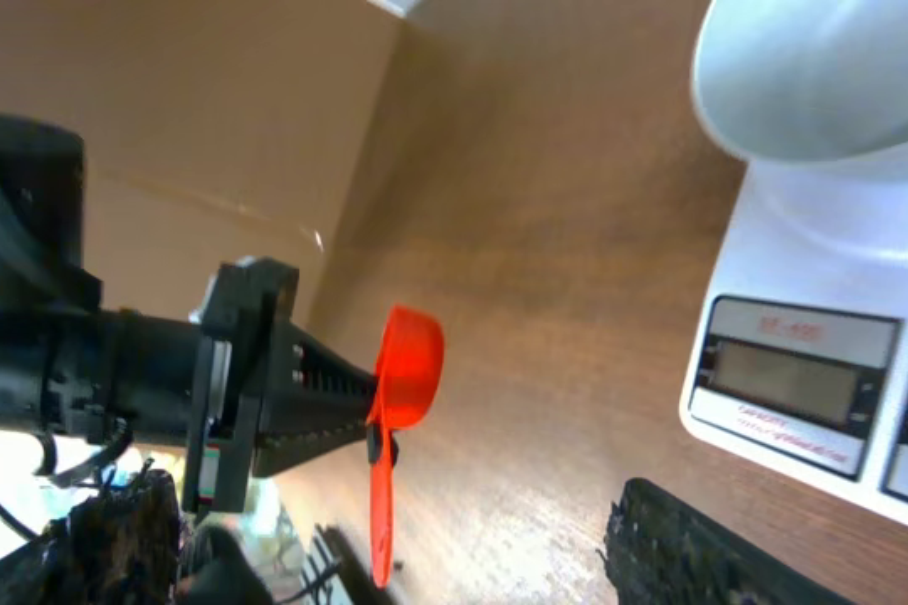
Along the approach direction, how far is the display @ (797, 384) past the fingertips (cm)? about 10.0 cm
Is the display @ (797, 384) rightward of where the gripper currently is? yes
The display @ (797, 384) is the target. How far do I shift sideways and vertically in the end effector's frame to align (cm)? 14.7 cm right, 4.0 cm down
